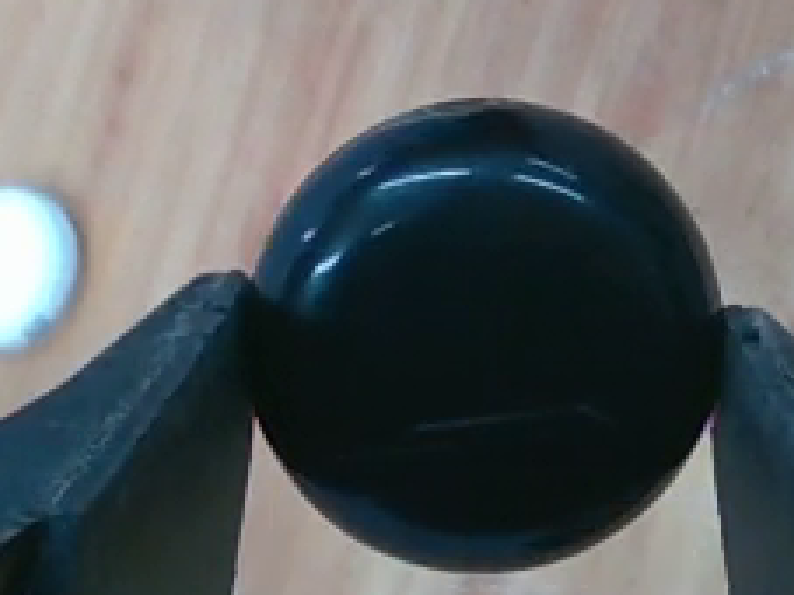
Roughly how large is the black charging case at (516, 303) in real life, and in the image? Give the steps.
Actual size ~ 4.7 cm
Opposite edges: (315, 504), (652, 168)
Apparent size = sqrt((652 - 315)**2 + (504 - 168)**2) = 476 px
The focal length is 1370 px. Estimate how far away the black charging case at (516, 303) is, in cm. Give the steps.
Distance from the camera = focal length * actual size / apparent size = 1370 * 4.7 / 476 = 13.5 cm
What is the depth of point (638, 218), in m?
0.133
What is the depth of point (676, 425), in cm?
13.6
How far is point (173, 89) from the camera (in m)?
0.422
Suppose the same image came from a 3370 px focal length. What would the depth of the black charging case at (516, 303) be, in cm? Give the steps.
Distance from the camera = focal length * actual size / apparent size = 3370 * 4.7 / 476 = 33.3 cm
